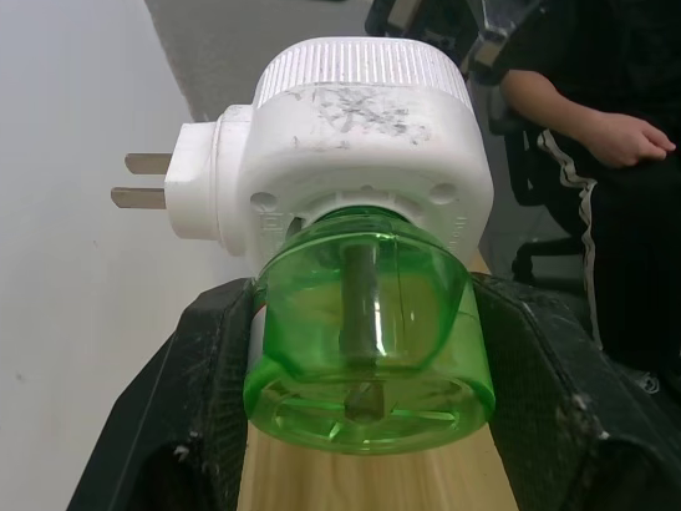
How far from the camera would you say point (x=669, y=82) is?

~89.8cm

Which of these two is further from the camera: point (x=212, y=234), point (x=478, y=415)?

point (x=212, y=234)

Farther one, point (x=272, y=81) or point (x=649, y=178)?

point (x=649, y=178)

Say whether point (x=464, y=339) is located less than 20cm from the camera that shot this. Yes or no?

yes

Please report the distance between the lens and point (x=578, y=109).

~88.3cm

